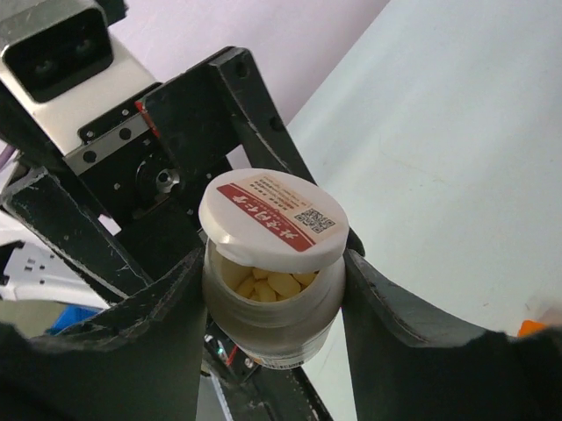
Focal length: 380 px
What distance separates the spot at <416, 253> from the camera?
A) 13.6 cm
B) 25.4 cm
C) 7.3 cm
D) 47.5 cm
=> D
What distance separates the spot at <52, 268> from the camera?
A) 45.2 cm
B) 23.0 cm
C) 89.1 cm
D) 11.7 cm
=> A
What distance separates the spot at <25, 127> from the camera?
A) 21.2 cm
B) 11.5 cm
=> A
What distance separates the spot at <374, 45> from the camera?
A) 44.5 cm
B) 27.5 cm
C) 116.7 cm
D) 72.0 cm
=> D
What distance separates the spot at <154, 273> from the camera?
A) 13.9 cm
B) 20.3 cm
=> B
